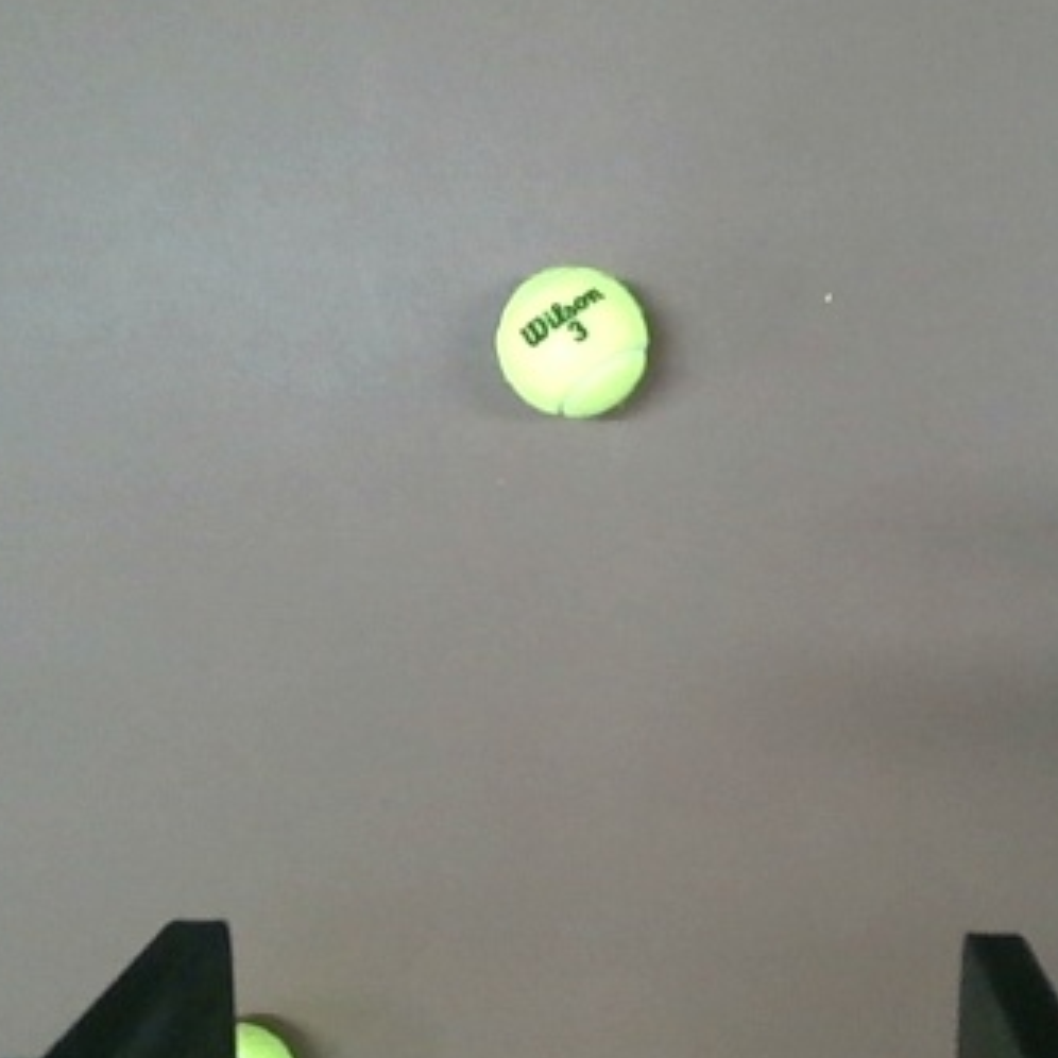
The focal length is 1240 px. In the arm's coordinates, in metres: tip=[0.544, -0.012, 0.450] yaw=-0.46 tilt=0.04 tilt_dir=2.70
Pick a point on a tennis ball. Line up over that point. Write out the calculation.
Tennis ball: pixel (572, 333)
Where the gripper would land: (693, 579)
Gap right in the picture ≈ -0.049 m
Gap up in the picture ≈ 0.119 m
Picture right, in the arm's axes = (cos(yaw), sin(yaw)) = (cos(-0.46), sin(-0.46)) = (0.896, -0.444)
Picture up, in the arm's axes = (-sin(yaw), cos(yaw)) = (0.444, 0.896)
Move = gap right × picture right + gap up × picture up = -0.049 × (0.896, -0.444) + 0.119 × (0.444, 0.896) = (0.009, 0.128) m
Goal = tip + move = (0.544, -0.012) + (0.009, 0.128) = (0.553, 0.116) m
Length of the move = √(0.009² + 0.128²) = 0.128 m
Lined up to begin with (within 0.02 m)? 0.128 ≥ 0.02, so no
